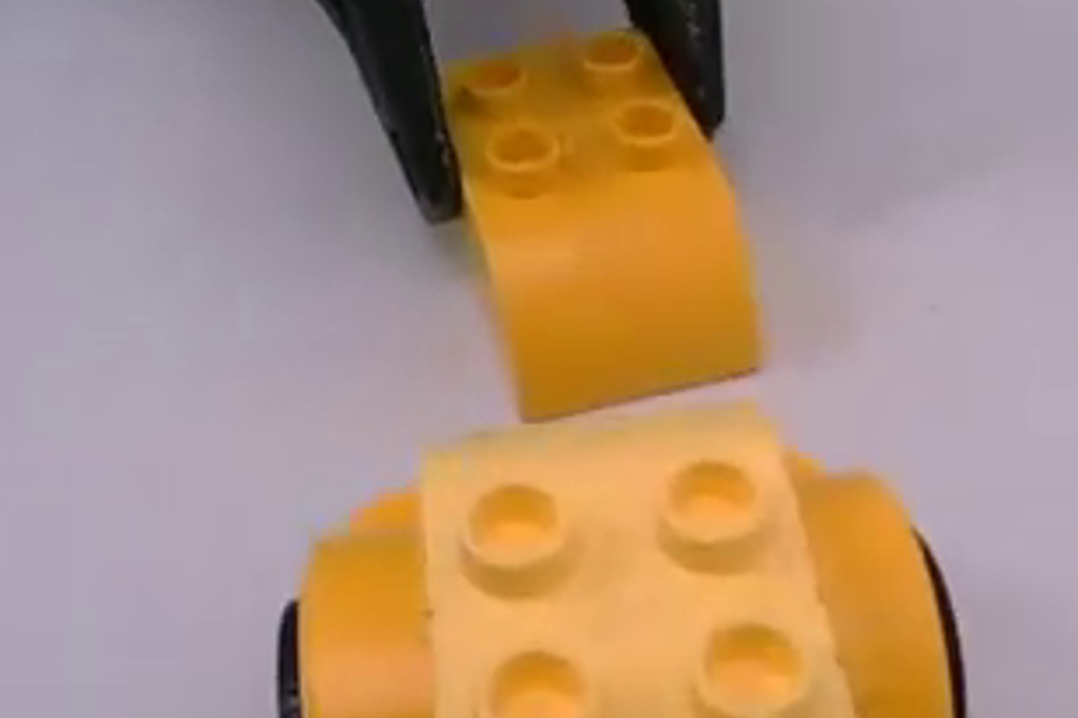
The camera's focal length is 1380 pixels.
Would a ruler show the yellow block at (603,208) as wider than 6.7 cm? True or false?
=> False
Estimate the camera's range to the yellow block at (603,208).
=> Its depth is about 0.171 m.
